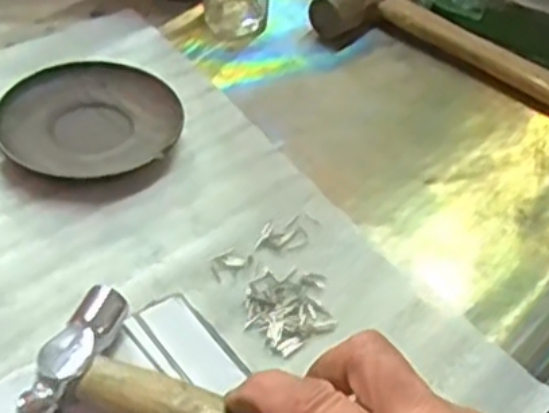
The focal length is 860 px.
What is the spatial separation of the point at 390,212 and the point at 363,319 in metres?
0.091

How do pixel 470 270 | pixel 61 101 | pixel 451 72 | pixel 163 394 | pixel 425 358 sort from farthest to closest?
pixel 451 72 > pixel 61 101 > pixel 470 270 > pixel 425 358 > pixel 163 394

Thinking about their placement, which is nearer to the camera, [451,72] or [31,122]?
[31,122]

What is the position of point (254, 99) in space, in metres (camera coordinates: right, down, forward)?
(-0.014, -0.073, 0.583)

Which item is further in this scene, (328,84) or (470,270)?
(328,84)

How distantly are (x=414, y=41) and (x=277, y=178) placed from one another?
193 millimetres

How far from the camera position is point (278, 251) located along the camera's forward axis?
488 millimetres

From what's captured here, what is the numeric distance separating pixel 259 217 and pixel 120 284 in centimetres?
9.5

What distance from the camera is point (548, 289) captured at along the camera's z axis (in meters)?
0.478

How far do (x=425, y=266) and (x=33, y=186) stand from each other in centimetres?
23.2

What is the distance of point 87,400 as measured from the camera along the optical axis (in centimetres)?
32.9

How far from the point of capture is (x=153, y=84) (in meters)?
0.572

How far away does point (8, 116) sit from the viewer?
1.741 ft

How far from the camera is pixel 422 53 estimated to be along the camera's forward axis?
0.646 m

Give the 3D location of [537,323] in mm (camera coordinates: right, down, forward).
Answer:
(140, 62, 464)

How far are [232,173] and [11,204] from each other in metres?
0.132

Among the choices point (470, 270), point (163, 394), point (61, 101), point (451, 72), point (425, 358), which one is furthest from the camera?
point (451, 72)

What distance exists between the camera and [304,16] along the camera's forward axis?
2.168 ft

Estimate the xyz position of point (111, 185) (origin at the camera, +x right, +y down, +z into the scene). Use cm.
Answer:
(-9.7, -1.3, 51.4)

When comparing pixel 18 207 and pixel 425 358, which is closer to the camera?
pixel 425 358

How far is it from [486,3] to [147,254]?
0.356 meters

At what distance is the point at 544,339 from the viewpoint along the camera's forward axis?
0.462 m

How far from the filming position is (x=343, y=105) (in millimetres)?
593
